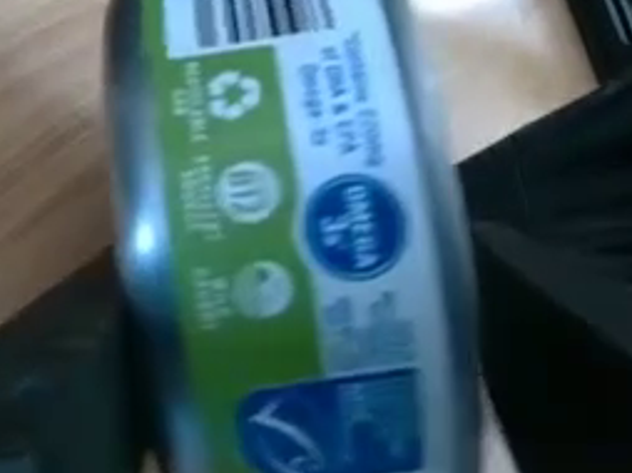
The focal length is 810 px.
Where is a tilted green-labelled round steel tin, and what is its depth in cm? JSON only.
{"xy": [292, 260], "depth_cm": 8.3}
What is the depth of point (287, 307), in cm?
8.3
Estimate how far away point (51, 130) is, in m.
0.135
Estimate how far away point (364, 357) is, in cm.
8.4
